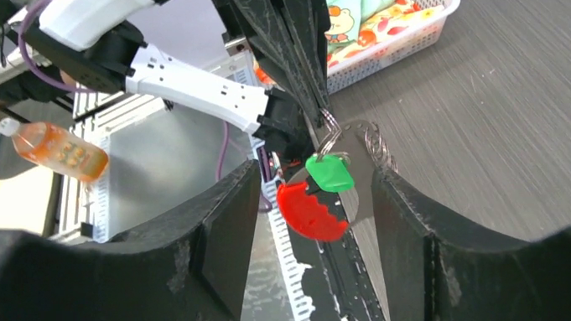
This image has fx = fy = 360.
Prompt: Which has fewer pixel columns between it and the image's right edge: the green key at pixel (329, 173) or the bottle at pixel (48, 146)?
Response: the green key

Prompt: Suppose the green key at pixel (329, 173) was accidentally set down in the bottle at pixel (48, 146)'s spot. To return it, should it go left or right in this view?
Response: right

Prompt: Which of the green key at pixel (329, 173) or the bottle at pixel (48, 146) would a compact lightbox more easily hold for photographing?
Response: the green key

